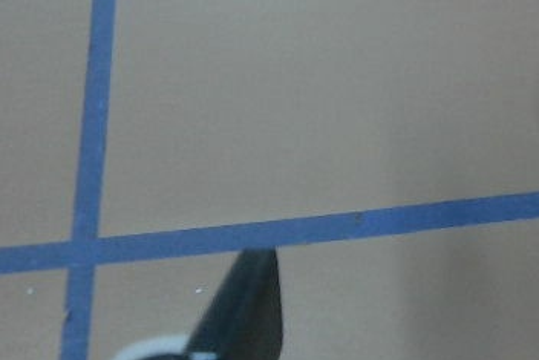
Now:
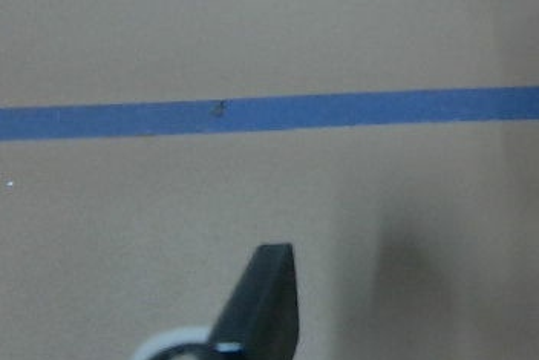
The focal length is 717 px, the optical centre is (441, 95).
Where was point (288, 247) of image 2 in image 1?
on the gripper
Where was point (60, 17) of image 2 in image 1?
[222, 153]
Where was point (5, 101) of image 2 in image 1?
[186, 225]
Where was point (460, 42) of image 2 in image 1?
[537, 155]
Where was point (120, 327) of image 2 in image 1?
out of view
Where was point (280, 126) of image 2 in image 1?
[407, 231]
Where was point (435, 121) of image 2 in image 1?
[526, 219]
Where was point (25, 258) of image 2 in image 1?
hidden
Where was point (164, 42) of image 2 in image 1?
[307, 169]
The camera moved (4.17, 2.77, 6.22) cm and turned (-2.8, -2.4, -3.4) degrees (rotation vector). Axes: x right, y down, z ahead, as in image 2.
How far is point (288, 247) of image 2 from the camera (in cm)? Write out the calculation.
Match in image 1: it moves with the camera, so can't triangulate
Depth ≈ 15.0 cm
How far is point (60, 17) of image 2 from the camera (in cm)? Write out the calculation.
Match in image 1: (222, 153)
Lens distortion: small
Corrected for the turn = (222, 153) rotated by (2.8, 2.4, 3.4) degrees = (253, 105)
Parallax in x = 253 - 60 = 193 px
Pixels from centre = 253 - 441 = -188 px
Depth = (focal length · move right - pixels from centre · move ahead) / parallax = (717 · 4.17 - (-188) · 6.22) / 193 = (2989.89 - (-1169.36)) / 193 = 4159.25 / 193 = 21.6 cm
